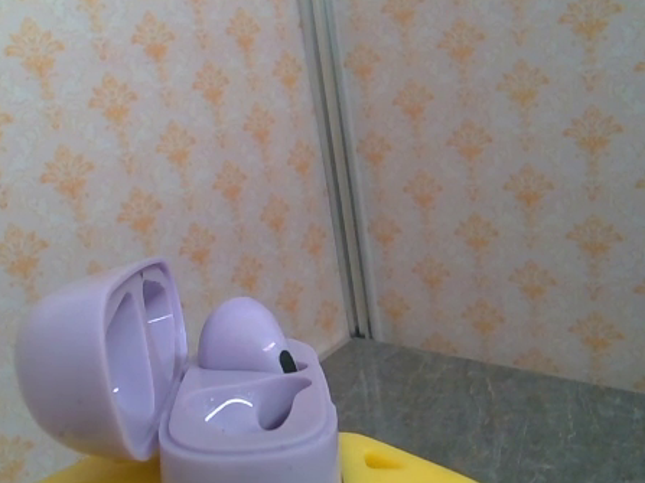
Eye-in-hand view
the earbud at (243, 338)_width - 1.2 cm.
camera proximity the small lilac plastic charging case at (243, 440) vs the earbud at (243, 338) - The small lilac plastic charging case.
